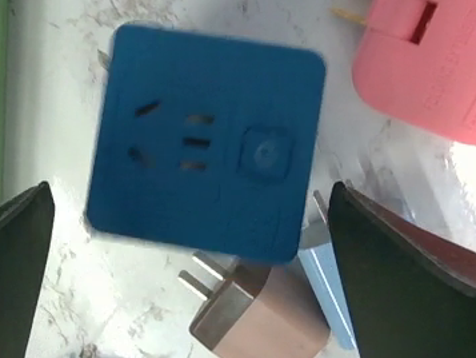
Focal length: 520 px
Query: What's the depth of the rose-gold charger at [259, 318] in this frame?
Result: The camera depth at the rose-gold charger at [259, 318] is 20.8 cm.
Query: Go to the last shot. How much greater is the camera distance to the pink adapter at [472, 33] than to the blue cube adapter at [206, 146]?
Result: From the viewpoint, the pink adapter at [472, 33] is farther than the blue cube adapter at [206, 146] by approximately 2.9 cm.
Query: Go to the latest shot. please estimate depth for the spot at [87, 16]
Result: The distance between the lens and the spot at [87, 16] is 21.9 cm.
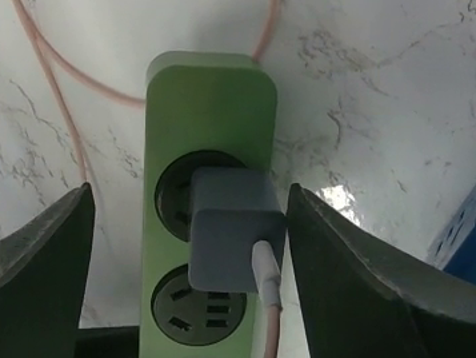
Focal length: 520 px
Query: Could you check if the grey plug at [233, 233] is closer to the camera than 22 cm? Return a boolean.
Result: True
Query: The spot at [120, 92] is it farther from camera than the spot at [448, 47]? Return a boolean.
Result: True
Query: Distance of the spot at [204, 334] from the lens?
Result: The z-distance from the camera to the spot at [204, 334] is 20.9 cm.
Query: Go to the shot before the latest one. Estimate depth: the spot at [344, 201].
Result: The camera sees the spot at [344, 201] at a depth of 13.9 cm.
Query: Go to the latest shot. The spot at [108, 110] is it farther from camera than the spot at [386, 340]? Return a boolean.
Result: True
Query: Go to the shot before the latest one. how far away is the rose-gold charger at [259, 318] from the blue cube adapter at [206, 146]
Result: Going straight from the blue cube adapter at [206, 146] to the rose-gold charger at [259, 318] covers 9.5 cm.
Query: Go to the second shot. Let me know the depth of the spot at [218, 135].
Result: Seen from the camera, the spot at [218, 135] lies at a depth of 18.2 cm.
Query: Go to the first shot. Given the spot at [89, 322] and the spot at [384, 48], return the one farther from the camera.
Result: When the spot at [89, 322] and the spot at [384, 48] are compared by camera distance, the farther is the spot at [89, 322].
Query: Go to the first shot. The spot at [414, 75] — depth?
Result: The spot at [414, 75] has a depth from the camera of 17.4 cm.
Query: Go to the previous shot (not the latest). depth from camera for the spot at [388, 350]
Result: Along the camera's viewing axis, the spot at [388, 350] is 11.1 cm out.
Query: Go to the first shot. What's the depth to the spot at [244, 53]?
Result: Measured from the camera, the spot at [244, 53] is 13.8 cm away.
